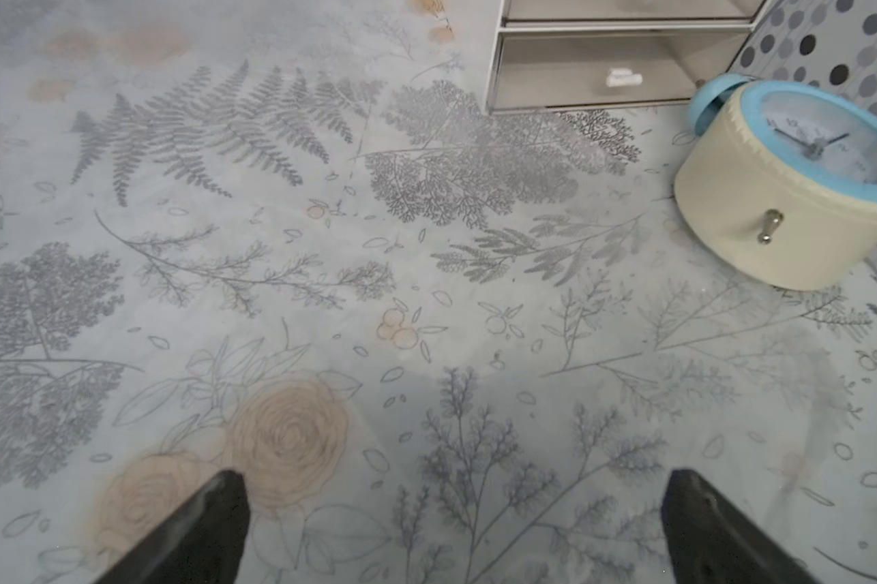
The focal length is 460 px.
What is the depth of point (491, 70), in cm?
24.2
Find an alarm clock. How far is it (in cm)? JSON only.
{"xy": [800, 181], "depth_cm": 17.8}
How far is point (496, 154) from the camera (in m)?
0.247
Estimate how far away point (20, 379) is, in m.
0.156
